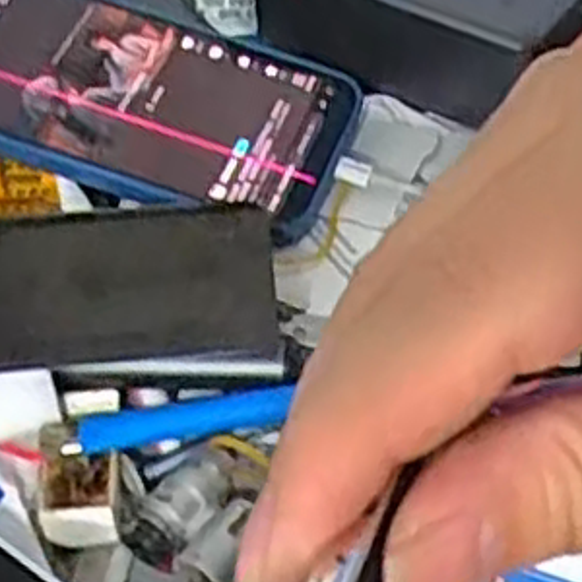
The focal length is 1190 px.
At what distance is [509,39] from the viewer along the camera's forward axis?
427 millimetres

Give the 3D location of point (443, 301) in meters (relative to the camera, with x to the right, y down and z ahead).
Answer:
(0.019, 0.001, 0.148)

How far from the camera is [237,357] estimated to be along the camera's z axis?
37.1 cm

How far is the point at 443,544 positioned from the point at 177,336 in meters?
0.225

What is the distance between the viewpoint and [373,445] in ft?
0.492

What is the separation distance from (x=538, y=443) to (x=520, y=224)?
3.0 centimetres

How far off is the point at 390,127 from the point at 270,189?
0.207 feet

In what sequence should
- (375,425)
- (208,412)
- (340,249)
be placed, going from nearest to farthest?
(375,425)
(208,412)
(340,249)

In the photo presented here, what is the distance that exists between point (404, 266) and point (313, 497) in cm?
3.3

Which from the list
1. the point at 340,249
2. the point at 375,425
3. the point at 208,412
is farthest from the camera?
the point at 340,249

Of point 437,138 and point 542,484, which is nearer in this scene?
point 542,484

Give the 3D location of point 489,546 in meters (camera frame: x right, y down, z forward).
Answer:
(0.026, 0.034, 0.157)

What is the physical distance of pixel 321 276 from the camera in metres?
0.416

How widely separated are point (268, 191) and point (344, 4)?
0.086 m

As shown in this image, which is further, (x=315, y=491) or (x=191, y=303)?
(x=191, y=303)

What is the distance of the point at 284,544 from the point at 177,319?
222 mm

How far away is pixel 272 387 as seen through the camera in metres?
0.372

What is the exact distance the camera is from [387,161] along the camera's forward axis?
449mm

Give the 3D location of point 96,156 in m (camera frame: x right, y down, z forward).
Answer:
(-0.069, -0.049, 0.436)

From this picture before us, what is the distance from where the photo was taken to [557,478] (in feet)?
0.522

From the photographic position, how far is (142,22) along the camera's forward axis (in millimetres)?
466

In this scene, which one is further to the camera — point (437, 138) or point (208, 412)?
point (437, 138)

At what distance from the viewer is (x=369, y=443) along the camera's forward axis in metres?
0.150
